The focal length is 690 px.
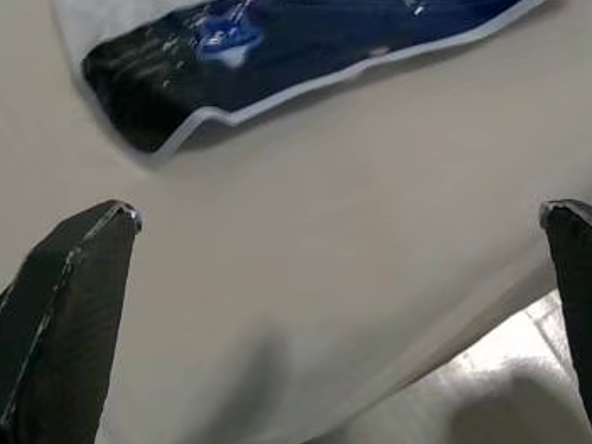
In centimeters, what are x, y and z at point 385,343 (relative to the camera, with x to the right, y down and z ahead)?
(2.8, 3.8, 22.4)

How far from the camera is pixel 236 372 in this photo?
0.212 m

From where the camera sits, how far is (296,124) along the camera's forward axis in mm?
218

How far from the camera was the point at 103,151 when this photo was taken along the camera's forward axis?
219 millimetres

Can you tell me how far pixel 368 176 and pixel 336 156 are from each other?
0.039ft

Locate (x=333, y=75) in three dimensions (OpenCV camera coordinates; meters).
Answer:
(0.012, -0.046, 0.214)

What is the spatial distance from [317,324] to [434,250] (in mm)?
43

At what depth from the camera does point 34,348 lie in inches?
2.92

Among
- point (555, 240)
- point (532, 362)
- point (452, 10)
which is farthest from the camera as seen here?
point (532, 362)

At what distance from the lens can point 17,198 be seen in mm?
218

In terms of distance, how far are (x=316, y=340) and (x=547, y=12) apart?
130mm

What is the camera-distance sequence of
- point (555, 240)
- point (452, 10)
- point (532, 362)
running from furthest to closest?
1. point (532, 362)
2. point (452, 10)
3. point (555, 240)

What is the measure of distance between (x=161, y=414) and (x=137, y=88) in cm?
10.0

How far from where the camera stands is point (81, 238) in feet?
0.301

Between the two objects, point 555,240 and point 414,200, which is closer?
point 555,240

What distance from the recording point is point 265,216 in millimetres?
215

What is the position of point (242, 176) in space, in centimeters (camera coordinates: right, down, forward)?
(-1.7, -1.4, 21.6)

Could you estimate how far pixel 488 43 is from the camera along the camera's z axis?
0.725 ft

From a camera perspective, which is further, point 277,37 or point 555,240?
point 277,37

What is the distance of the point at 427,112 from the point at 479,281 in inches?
2.26

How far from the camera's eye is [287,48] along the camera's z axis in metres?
0.216

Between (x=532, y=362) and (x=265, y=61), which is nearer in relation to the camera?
(x=265, y=61)

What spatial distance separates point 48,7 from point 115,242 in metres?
0.159
